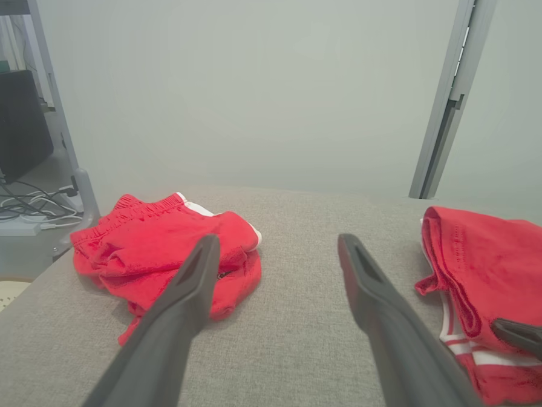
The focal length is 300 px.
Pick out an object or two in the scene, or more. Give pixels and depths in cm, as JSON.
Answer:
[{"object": "crumpled garment", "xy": [156, 246], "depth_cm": 25.3}]

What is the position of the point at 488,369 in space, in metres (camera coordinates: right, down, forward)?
(0.148, 0.113, 0.194)

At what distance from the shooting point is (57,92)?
0.805 metres

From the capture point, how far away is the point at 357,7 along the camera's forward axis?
62.5 cm

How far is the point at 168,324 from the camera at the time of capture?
0.069m

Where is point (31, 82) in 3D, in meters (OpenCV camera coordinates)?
(-1.302, -0.656, 1.622)

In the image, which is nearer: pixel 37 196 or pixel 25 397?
pixel 25 397

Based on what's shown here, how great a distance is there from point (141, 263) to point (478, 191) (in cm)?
84.1

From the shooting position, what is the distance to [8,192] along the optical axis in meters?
1.351

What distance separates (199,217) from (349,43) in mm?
541

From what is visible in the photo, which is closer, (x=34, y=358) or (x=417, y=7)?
(x=34, y=358)

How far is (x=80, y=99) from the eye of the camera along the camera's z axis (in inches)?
32.23

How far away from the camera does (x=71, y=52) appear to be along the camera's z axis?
2.496 feet

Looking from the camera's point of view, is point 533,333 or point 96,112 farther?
point 96,112

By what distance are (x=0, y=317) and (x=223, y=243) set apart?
223mm

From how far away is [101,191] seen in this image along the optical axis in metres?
0.959

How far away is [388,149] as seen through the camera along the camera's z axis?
0.751 meters

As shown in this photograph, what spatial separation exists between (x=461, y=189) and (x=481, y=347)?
2.245 feet
